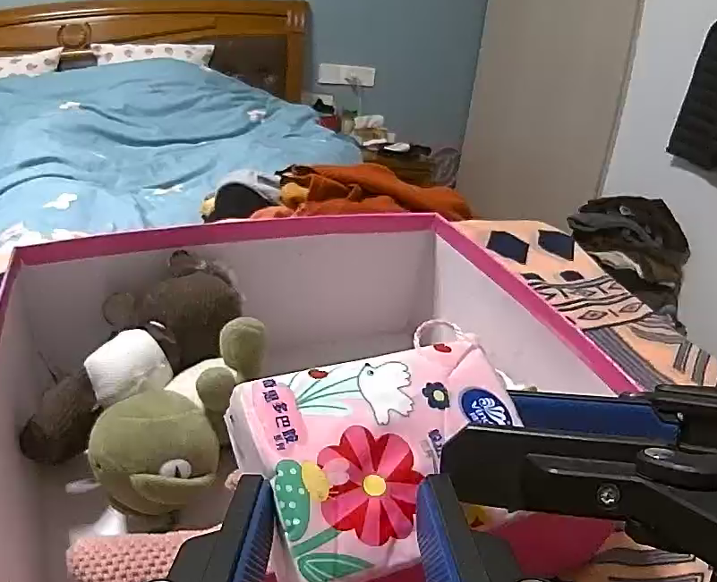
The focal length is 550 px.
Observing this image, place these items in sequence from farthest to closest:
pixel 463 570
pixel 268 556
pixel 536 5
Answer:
pixel 536 5, pixel 268 556, pixel 463 570

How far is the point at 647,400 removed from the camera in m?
0.145

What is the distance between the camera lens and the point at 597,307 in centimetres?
54.9

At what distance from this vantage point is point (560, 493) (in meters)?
0.103

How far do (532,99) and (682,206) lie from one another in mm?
833

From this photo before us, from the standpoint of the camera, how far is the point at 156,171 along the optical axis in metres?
1.222

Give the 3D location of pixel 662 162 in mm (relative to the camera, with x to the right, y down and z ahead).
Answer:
(989, -444, 1579)

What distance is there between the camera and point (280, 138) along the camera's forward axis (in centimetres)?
152.2

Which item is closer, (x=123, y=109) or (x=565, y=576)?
(x=565, y=576)

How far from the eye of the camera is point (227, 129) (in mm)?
1558

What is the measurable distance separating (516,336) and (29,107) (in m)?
1.605

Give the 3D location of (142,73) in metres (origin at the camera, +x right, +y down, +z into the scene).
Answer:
(-0.691, -0.724, 1.606)

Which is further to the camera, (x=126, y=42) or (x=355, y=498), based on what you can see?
(x=126, y=42)

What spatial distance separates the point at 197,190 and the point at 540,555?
0.942 meters

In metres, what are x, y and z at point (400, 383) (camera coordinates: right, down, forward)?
(0.011, 0.023, 0.137)

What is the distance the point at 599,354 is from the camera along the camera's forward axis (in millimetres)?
271

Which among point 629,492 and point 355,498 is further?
point 355,498

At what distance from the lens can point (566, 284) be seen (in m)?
0.587

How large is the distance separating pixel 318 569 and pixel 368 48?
2.381 meters

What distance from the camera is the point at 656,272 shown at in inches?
59.29

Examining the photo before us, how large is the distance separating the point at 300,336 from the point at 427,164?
6.122 feet

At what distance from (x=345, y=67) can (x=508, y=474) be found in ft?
7.658

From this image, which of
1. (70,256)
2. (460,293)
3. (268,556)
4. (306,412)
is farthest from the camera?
(460,293)
